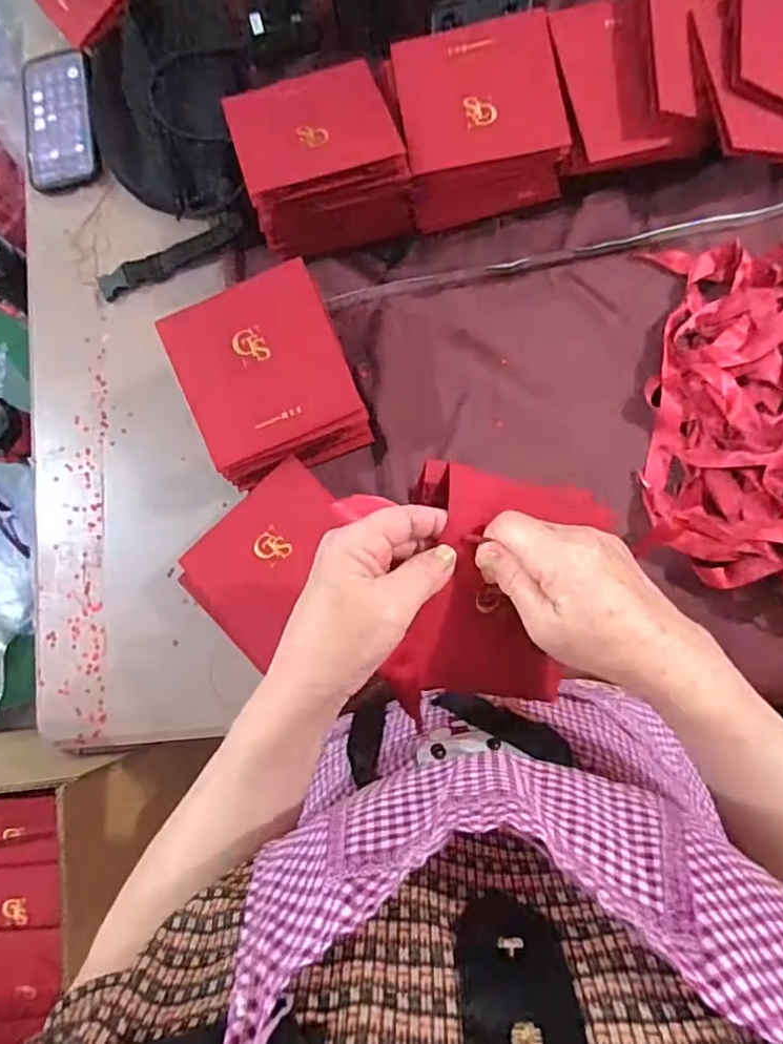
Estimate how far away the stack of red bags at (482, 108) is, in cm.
57.5
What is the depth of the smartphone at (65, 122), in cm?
66.9
